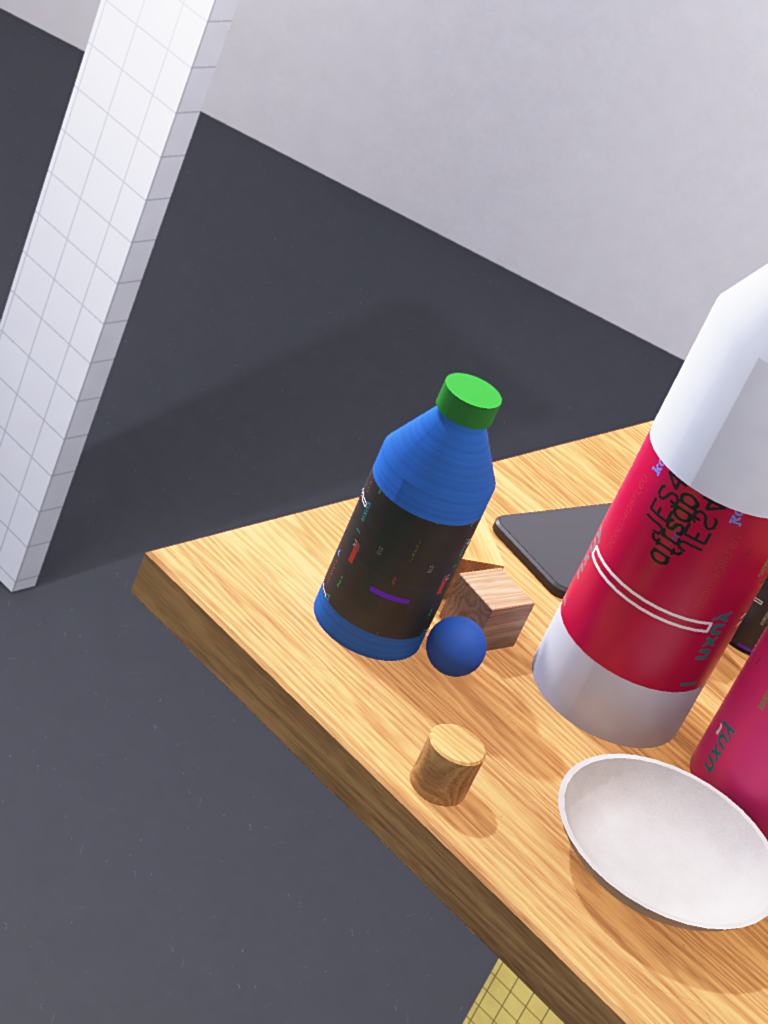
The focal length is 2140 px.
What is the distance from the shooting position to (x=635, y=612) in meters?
1.089

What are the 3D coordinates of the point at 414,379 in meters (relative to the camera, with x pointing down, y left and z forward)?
(-0.214, -0.049, 3.452)

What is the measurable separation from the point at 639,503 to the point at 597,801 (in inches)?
5.92

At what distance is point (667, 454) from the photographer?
3.478 ft

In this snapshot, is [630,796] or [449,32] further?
[449,32]

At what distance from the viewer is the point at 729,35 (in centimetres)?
362.3

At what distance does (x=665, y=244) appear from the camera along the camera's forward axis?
3812mm

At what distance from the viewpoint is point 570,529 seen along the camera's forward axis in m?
1.278

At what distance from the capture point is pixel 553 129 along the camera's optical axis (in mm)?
3795

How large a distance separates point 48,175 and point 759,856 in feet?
5.195

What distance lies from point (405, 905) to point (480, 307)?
1.570 meters

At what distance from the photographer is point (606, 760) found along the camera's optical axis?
42.25 inches

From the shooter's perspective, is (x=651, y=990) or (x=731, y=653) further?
(x=731, y=653)

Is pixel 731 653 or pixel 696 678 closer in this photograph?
pixel 696 678

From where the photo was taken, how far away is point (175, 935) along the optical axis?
88.57 inches

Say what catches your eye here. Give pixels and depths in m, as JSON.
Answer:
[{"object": "ball", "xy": [456, 646], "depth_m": 1.104}, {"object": "block", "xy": [490, 605], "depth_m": 1.135}]

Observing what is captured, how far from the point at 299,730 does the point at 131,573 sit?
1.702 m

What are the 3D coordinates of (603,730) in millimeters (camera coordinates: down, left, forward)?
(115, -115, 1125)
